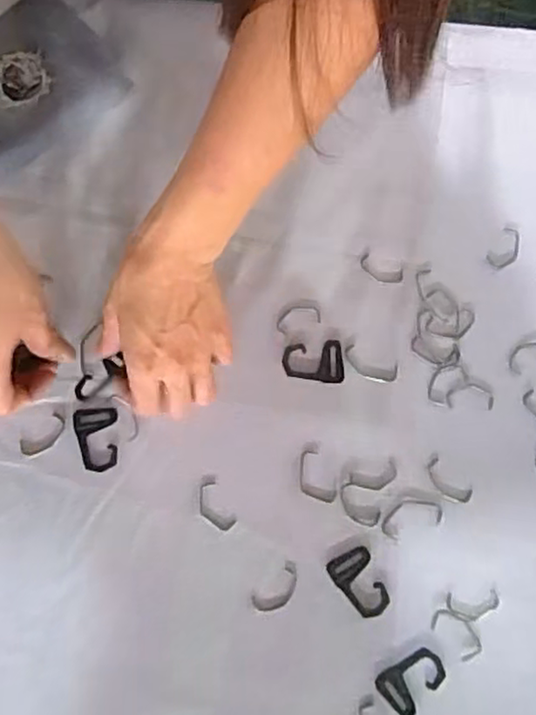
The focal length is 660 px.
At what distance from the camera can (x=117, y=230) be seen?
46.9cm

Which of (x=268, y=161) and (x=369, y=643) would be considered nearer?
(x=268, y=161)

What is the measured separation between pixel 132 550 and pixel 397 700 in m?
0.193

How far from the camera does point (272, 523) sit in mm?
462

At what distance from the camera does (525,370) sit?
477 mm

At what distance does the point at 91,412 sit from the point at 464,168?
12.87 inches

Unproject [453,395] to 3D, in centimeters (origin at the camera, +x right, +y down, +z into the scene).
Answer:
(12.9, 2.4, 47.5)

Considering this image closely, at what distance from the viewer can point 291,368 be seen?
1.542ft

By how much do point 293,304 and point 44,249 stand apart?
187 millimetres

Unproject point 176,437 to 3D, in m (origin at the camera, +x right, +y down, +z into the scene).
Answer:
(-0.063, 0.052, 0.462)

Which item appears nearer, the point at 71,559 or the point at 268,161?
the point at 268,161

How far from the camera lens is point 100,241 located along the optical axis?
47.0 centimetres

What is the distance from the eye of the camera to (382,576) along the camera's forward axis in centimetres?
46.4

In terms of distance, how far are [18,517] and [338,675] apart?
23.2 centimetres

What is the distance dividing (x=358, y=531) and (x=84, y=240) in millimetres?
278

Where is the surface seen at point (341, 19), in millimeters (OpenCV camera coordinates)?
(33, -150, 274)

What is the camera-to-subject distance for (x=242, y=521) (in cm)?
46.2

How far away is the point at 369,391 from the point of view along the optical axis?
0.470 metres

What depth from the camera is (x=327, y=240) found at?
47.6cm

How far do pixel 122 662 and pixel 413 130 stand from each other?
1.381 ft

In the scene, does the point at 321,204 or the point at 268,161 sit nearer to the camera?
the point at 268,161
